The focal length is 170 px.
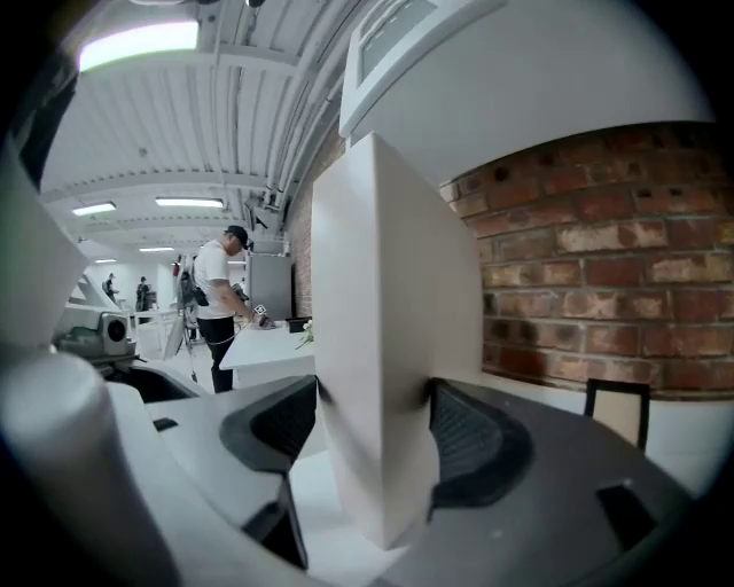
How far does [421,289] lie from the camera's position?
9.1 cm

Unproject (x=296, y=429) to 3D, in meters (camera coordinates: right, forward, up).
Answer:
(-0.035, 0.065, -0.062)

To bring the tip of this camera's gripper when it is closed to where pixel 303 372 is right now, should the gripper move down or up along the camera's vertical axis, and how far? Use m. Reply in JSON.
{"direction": "down", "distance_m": 0.276}

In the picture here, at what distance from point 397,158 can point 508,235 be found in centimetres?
35.5

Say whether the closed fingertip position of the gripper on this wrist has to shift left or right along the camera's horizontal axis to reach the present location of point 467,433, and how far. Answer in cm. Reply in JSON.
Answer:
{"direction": "right", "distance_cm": 4.4}

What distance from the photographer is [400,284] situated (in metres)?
0.078

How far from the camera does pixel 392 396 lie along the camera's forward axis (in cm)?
7.2

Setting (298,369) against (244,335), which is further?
(244,335)

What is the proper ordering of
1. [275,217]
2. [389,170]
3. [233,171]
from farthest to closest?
[275,217] > [233,171] > [389,170]

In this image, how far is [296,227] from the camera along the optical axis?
6.860 feet

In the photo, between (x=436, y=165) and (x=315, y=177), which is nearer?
(x=436, y=165)

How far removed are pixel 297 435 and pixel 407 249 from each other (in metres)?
0.105

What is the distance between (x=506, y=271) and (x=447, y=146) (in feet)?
0.891

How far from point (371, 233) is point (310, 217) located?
5.709 ft

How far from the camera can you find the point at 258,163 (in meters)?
1.773

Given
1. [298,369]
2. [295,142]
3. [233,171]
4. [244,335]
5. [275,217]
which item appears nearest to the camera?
[298,369]

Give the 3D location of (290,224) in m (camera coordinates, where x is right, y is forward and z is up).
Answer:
(-1.279, 2.497, 1.137)

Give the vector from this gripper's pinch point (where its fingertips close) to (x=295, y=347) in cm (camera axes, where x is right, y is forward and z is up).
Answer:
(-36.6, 68.7, -20.6)

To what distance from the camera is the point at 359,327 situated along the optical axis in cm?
7.4

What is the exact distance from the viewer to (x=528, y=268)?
0.889ft

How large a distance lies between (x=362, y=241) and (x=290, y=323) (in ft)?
3.948

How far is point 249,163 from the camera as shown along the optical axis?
172.9cm

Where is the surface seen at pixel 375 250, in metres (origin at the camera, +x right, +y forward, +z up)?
(0.002, 0.070, 0.019)

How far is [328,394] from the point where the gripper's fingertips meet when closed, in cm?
2.4

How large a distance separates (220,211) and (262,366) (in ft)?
12.375

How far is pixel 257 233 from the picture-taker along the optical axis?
328.1 centimetres

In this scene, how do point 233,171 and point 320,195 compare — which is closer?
point 320,195
